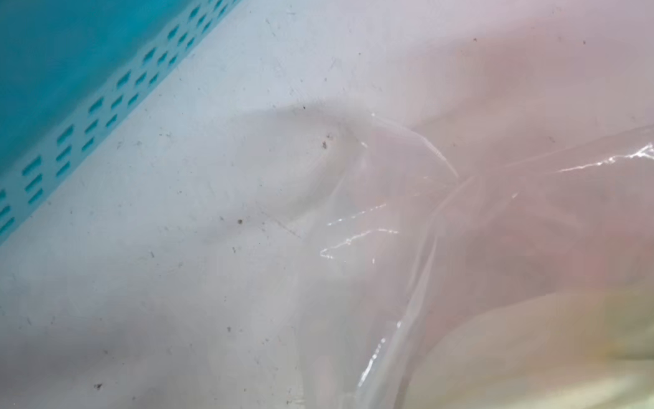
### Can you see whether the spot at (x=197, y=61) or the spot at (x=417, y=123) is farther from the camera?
the spot at (x=417, y=123)

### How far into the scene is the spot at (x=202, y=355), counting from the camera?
0.141 m

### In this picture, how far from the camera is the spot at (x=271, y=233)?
0.165 m

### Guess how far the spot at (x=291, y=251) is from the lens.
0.165 m

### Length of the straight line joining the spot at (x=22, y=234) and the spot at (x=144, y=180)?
0.041 m

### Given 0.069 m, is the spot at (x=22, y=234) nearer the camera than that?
no

